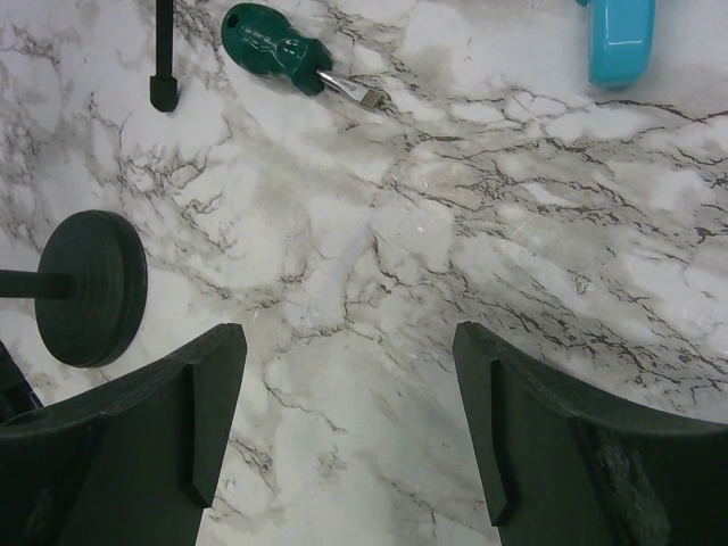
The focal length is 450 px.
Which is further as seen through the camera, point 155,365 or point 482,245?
point 482,245

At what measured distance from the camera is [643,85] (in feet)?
0.549

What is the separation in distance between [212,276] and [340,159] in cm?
10.5

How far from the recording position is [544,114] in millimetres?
183

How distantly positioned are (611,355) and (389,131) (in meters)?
0.138

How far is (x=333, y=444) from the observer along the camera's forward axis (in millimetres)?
217

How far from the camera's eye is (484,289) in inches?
7.45

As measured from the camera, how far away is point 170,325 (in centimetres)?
27.7

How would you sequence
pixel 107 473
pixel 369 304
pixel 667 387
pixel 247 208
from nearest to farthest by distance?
pixel 107 473 < pixel 667 387 < pixel 369 304 < pixel 247 208

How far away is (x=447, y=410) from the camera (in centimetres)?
19.2

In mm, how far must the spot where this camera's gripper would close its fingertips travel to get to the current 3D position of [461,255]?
72

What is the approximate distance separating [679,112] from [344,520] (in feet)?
0.728

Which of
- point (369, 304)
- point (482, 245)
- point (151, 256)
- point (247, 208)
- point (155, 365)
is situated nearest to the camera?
point (155, 365)

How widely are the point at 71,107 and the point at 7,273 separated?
160mm

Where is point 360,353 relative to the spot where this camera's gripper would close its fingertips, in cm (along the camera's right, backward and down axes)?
(0.3, -6.5, 1.7)

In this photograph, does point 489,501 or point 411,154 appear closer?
point 489,501

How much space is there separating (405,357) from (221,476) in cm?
13.2

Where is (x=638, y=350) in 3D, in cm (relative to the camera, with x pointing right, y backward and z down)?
(9.9, -16.1, 2.7)

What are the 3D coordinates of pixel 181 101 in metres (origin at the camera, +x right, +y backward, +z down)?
(-0.121, -0.290, -0.114)

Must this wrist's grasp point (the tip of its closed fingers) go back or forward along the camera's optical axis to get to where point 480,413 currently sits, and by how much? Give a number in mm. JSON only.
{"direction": "back", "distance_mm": 28}

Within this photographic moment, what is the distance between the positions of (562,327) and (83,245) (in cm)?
29.6

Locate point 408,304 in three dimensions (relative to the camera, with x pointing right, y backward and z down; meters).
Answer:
(0.019, -0.204, 0.013)

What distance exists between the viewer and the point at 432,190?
20.4cm

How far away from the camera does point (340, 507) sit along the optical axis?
21.2 cm

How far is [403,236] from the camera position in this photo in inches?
8.21

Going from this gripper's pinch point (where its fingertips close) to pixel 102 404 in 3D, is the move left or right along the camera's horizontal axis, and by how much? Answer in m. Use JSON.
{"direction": "left", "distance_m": 0.042}

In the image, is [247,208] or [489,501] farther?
[247,208]
